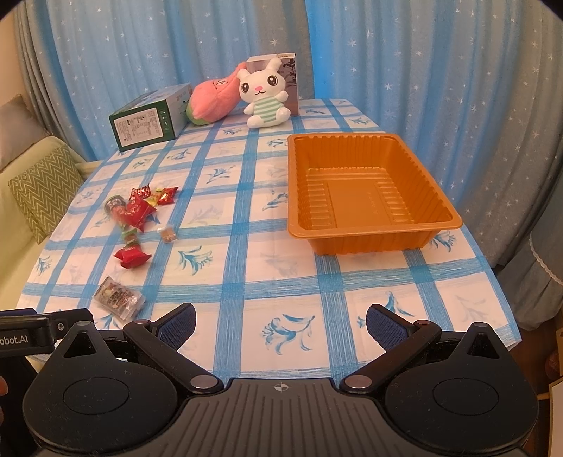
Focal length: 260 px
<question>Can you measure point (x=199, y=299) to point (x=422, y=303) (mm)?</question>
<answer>272 millimetres</answer>
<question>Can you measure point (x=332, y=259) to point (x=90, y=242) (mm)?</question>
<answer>435 millimetres</answer>
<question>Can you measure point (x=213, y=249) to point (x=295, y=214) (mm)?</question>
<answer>136 millimetres</answer>
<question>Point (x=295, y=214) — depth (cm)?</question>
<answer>30.8 centimetres</answer>
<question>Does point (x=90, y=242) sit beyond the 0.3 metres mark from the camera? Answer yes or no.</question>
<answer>yes</answer>
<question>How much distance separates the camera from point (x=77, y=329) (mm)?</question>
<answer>67 millimetres</answer>
